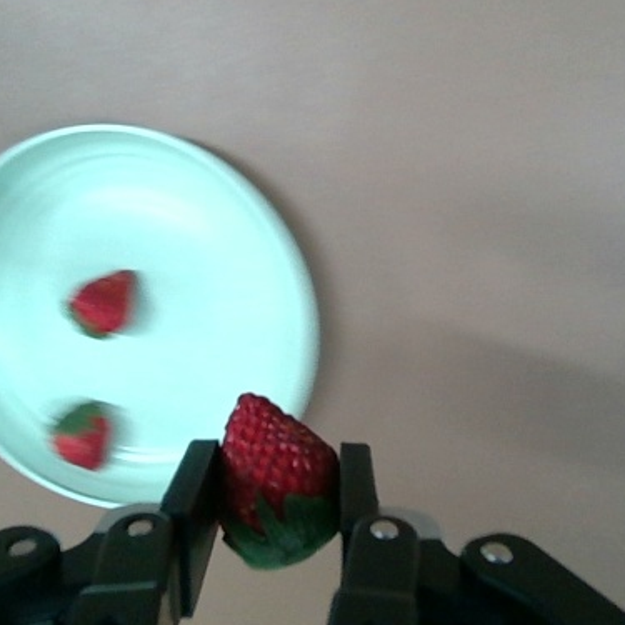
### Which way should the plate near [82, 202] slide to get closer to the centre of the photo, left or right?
right

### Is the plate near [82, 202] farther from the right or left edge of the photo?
right

